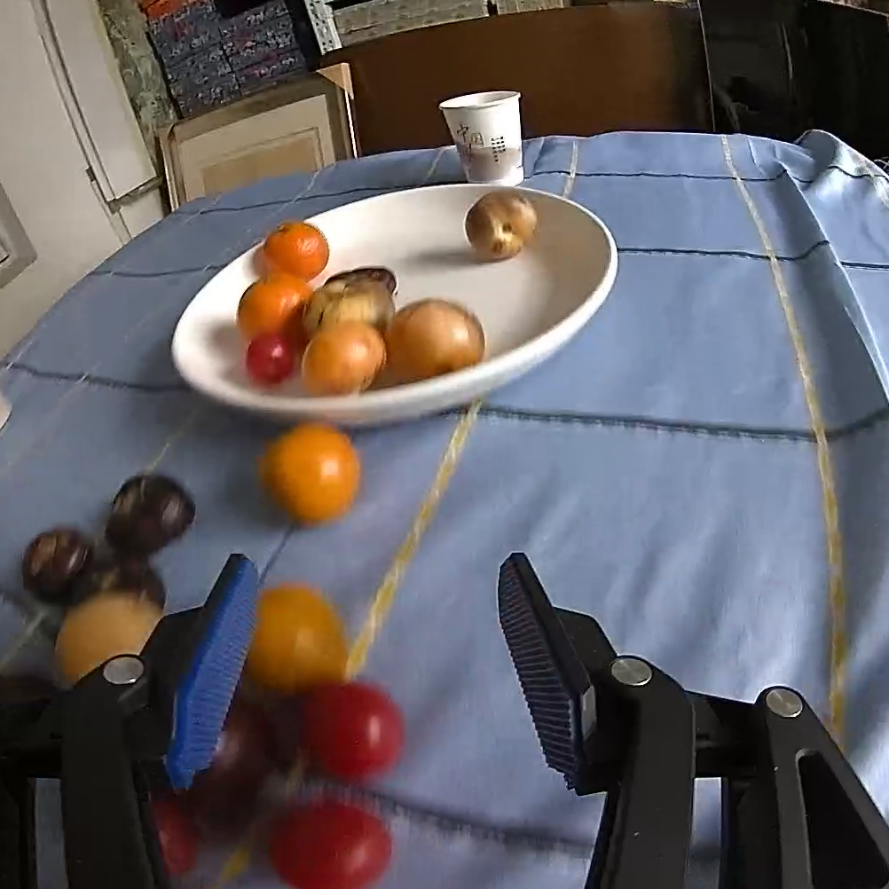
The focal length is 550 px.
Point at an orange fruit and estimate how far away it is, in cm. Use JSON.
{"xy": [310, 468], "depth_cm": 19.8}
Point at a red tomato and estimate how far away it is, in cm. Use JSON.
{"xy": [330, 849], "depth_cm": 10.4}
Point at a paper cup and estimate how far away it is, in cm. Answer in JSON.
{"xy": [483, 121], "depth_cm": 40.8}
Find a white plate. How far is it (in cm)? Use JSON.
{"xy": [532, 301], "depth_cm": 29.2}
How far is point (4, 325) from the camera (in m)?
1.169
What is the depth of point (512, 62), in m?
1.017
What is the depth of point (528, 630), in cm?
9.4
